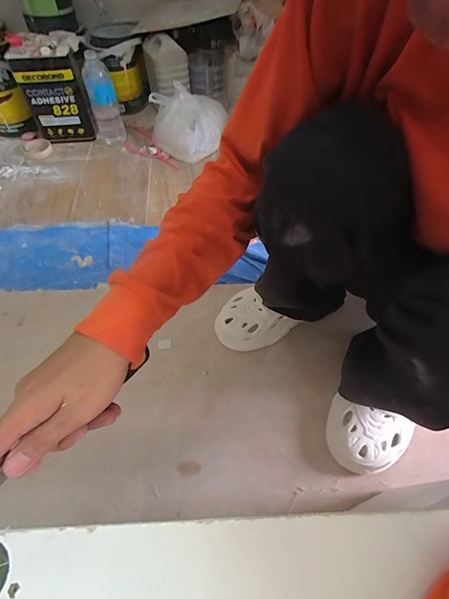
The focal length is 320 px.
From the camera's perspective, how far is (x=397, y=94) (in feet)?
0.732

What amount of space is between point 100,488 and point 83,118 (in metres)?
1.043

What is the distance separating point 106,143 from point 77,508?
1043mm

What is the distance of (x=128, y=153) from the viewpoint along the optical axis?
1.017m

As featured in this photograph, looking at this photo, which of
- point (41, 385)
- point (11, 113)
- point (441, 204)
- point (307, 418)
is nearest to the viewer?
point (441, 204)

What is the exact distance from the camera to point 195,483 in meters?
0.475

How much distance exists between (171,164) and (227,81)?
0.399 m

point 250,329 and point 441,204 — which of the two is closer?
point 441,204

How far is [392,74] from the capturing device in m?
0.214

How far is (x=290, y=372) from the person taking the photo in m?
0.569

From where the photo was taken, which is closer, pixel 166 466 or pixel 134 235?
pixel 166 466

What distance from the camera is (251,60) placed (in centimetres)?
105.6

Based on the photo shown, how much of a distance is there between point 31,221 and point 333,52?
0.850 meters

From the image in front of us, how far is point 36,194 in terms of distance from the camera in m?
0.909

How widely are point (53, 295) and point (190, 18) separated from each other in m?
1.018

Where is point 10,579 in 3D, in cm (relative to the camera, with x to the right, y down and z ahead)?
(-12.8, 16.7, 19.5)

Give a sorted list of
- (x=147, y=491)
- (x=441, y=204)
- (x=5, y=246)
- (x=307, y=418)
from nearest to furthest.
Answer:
(x=441, y=204) < (x=147, y=491) < (x=307, y=418) < (x=5, y=246)

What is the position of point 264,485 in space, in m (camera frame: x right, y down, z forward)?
(0.058, 0.272, 0.472)

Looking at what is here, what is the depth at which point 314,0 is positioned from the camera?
207mm

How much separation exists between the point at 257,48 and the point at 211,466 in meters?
1.191

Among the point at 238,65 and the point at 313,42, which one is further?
the point at 238,65

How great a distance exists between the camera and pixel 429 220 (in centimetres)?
22.6

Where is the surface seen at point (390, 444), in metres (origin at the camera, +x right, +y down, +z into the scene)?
(0.238, 0.207, 0.461)
